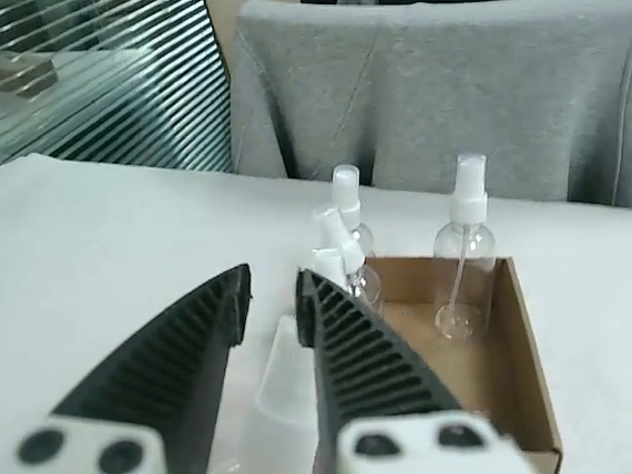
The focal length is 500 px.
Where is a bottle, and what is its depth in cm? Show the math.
Location: (466, 258)
Endpoints: (434, 247), (493, 247)
Span in the image = 493 - 434 = 59 px
Physical span ≈ 3.9 cm
Depth = focal length · physical span / span in the image = 500 · 3.9 / 59 = 33.1 cm
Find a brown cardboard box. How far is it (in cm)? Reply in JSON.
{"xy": [492, 373], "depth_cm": 35.6}
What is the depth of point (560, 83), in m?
0.42
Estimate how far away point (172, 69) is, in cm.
121.1
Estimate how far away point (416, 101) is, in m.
0.48
